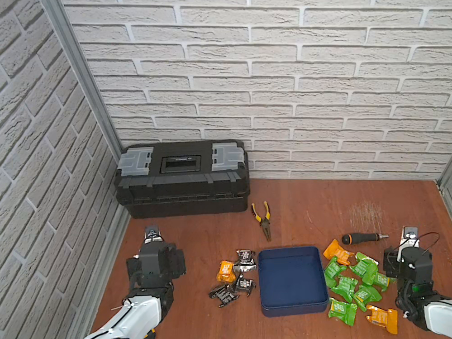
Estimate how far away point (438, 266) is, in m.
1.009
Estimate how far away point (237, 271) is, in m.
0.969
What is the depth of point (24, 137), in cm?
72.1
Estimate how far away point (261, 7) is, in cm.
81.2
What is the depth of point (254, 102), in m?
1.025
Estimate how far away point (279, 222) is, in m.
1.110
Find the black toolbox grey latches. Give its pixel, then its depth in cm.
(190, 177), 99.9 cm
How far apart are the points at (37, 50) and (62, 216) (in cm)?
40.0
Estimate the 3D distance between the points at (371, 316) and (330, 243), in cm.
25.1
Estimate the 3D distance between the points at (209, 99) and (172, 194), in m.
0.318
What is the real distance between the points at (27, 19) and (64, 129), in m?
0.251
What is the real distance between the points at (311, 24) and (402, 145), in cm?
53.2
